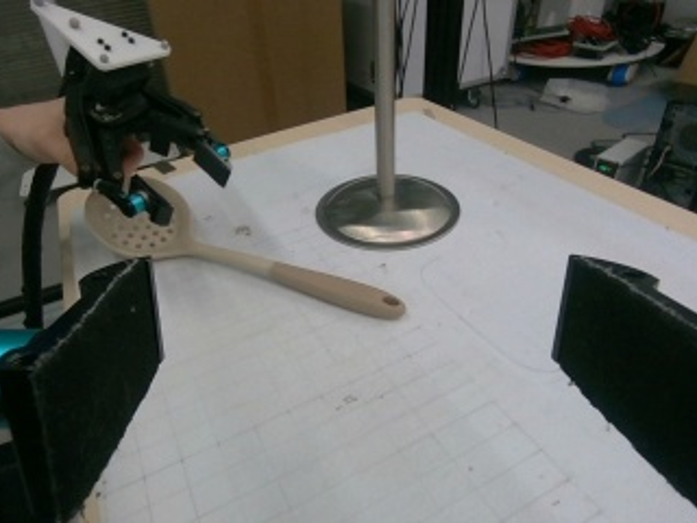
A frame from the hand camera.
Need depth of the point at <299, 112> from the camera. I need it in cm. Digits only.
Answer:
217.2
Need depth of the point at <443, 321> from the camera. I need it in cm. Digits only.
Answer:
36.7
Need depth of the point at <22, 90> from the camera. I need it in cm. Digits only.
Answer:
245.9
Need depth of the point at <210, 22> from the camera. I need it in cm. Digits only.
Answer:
178.4
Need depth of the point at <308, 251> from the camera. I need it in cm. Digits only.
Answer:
44.9
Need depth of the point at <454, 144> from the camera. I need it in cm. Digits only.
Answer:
62.0
